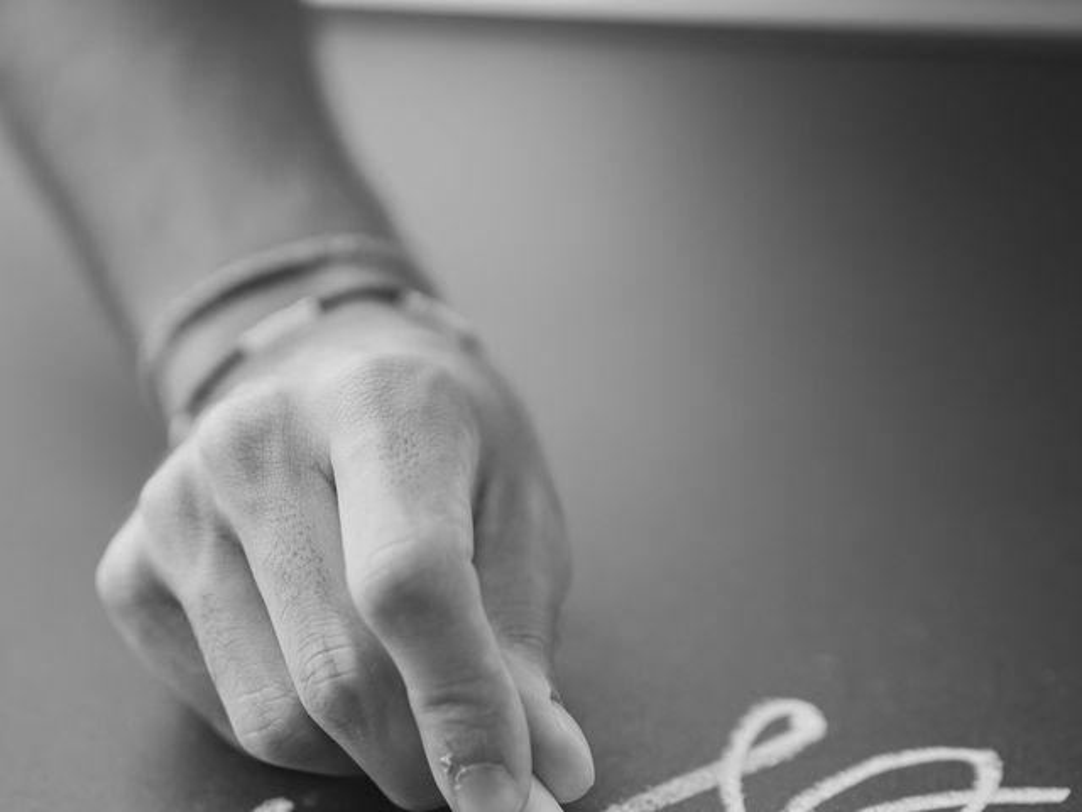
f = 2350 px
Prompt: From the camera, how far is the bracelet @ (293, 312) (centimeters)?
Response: 48.6 centimeters

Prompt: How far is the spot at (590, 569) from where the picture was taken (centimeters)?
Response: 48.9 centimeters

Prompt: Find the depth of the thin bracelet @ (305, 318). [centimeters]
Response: 48.4 centimeters

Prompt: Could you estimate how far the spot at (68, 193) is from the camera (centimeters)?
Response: 55.6 centimeters

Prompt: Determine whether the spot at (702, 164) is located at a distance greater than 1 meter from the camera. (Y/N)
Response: N

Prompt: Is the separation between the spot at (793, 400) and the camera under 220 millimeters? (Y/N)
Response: N

